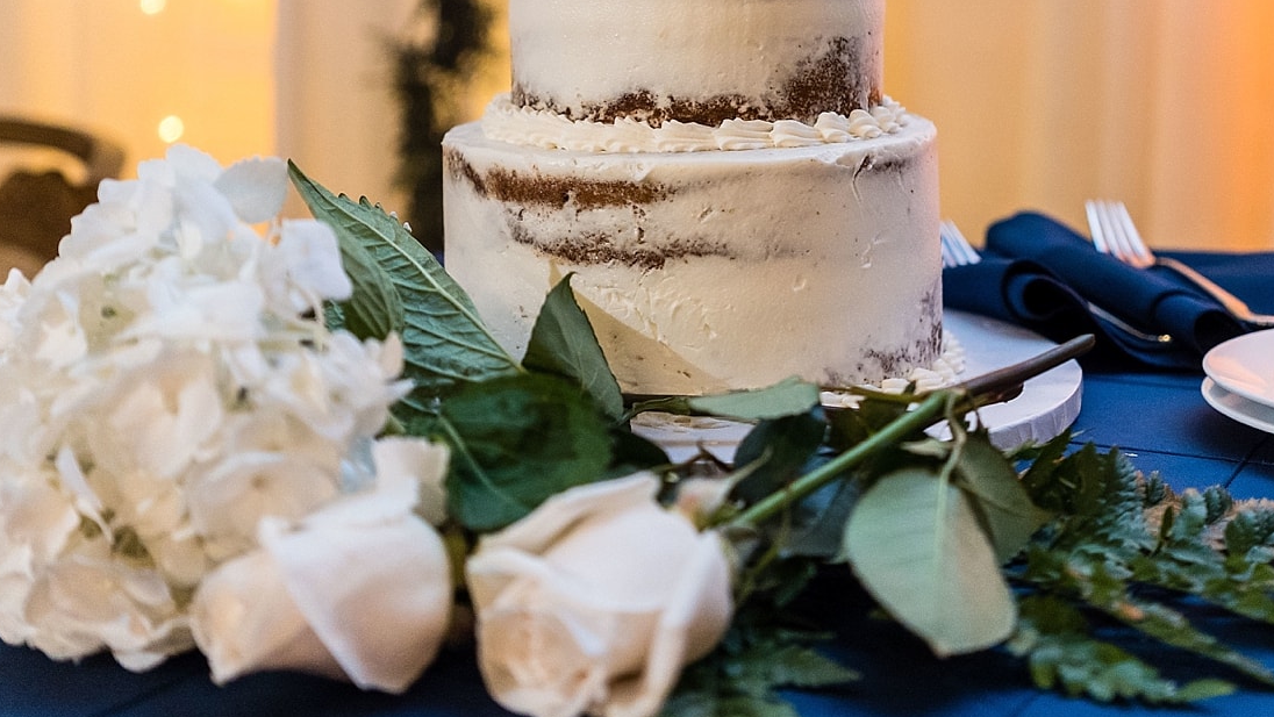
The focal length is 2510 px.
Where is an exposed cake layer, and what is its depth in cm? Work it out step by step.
Location: (709, 257)
Edge pixels: (445, 230), (939, 275)
Size in pixels = sqrt((939 - 445)^2 + (275 - 230)^2) = 496 px
True size ≈ 20.2 cm
Depth = focal length * true size / size in pixels = 2510 * 20.2 / 496 = 102.2 cm
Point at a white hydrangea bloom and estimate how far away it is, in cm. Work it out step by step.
Location: (162, 407)
Edge pixels: (24, 642), (285, 169)
Size in pixels = sqrt((285 - 24)^2 + (642 - 169)^2) = 540 px
True size ≈ 16.9 cm
Depth = focal length * true size / size in pixels = 2510 * 16.9 / 540 = 78.6 cm
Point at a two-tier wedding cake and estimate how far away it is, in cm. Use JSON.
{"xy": [701, 149], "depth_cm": 102.1}
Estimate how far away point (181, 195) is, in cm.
81.2
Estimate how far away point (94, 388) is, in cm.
77.2
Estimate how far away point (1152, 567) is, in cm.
83.1
